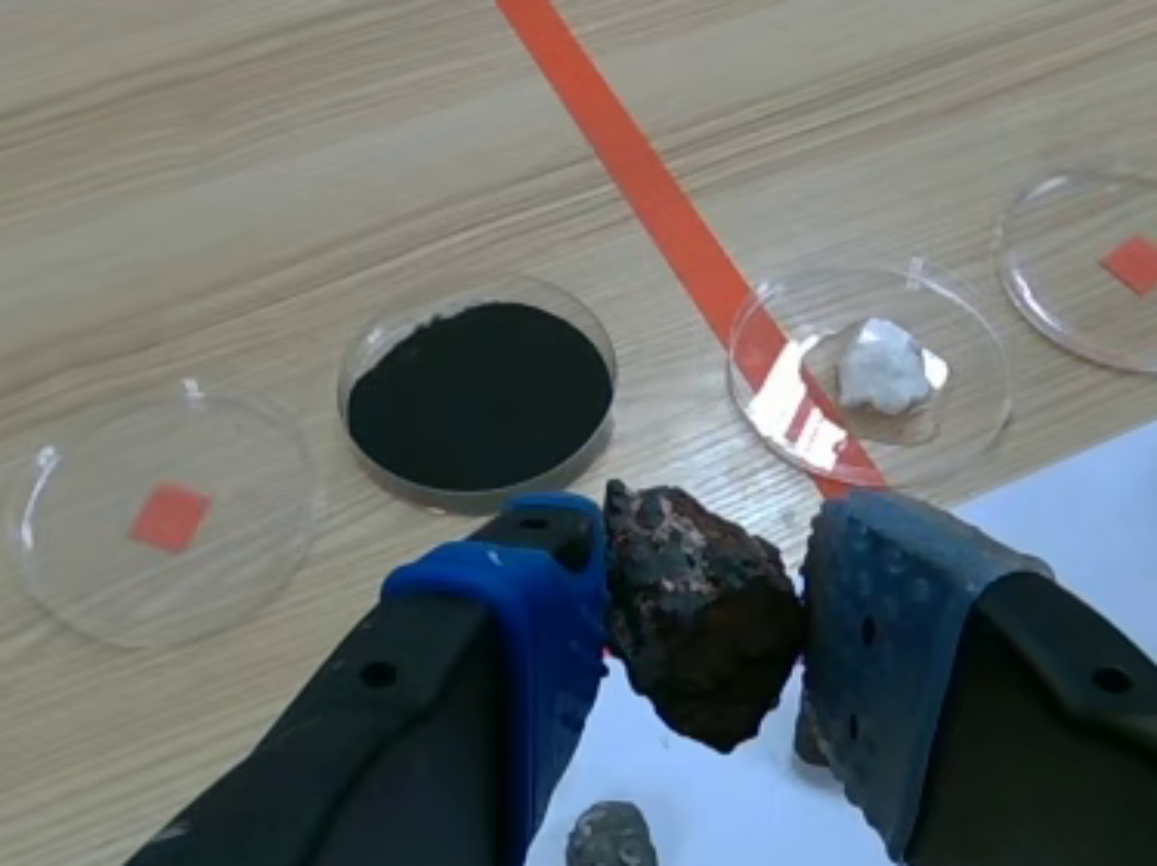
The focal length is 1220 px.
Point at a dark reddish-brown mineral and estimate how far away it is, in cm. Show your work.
Position in the image: (694, 610)
Opposite edges: (702, 503), (708, 747)
Apparent size = sqrt((708 - 702)^2 + (747 - 503)^2) = 244 px
Actual size: about 2.9 cm
Depth = focal length * actual size / apparent size = 1220 * 2.9 / 244 = 14.5 cm
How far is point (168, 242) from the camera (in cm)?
43.3
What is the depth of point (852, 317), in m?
0.408
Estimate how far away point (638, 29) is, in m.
0.487
